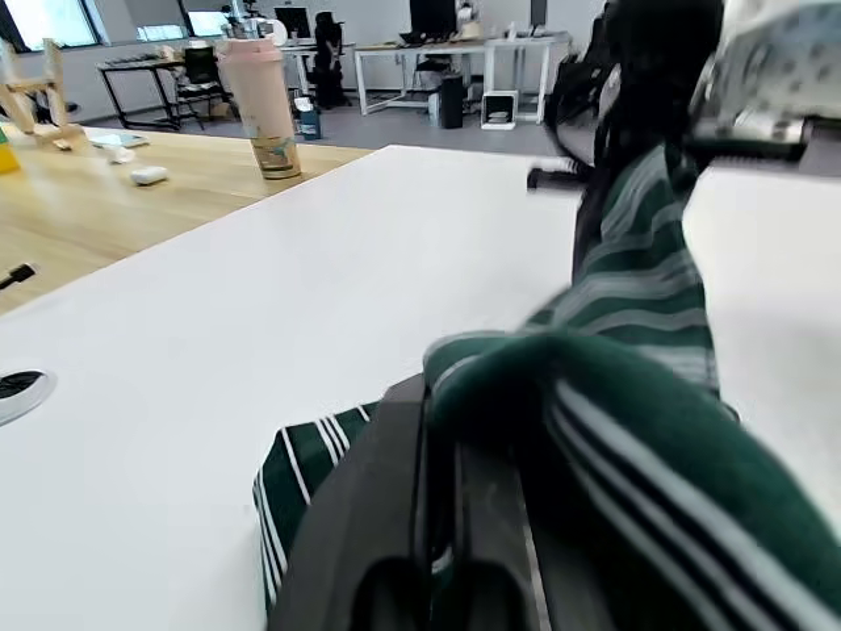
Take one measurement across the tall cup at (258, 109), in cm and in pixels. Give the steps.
Physical size: about 7.1 cm
Edge pixels: (240, 112), (289, 104)
Apparent size = sqrt((289 - 240)^2 + (112 - 104)^2) = 50 px
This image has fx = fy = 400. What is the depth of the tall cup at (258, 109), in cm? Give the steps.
Distance from the camera = focal length * physical size / apparent size = 400 * 7.1 / 50 = 56.8 cm
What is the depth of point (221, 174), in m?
0.645
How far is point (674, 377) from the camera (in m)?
0.066
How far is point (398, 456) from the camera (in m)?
0.063
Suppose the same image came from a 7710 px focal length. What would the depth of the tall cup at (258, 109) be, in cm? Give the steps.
Distance from the camera = focal length * physical size / apparent size = 7710 * 7.1 / 50 = 1094.8 cm
